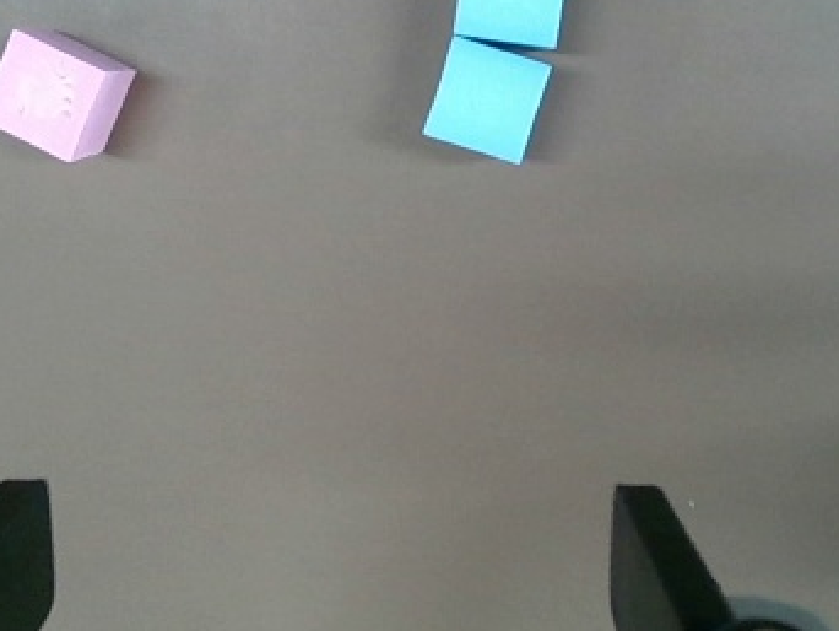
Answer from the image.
1. In this image, how far are the gripper's fingertips from the light blue block at pixel x=489, y=89, in cm?
41.1
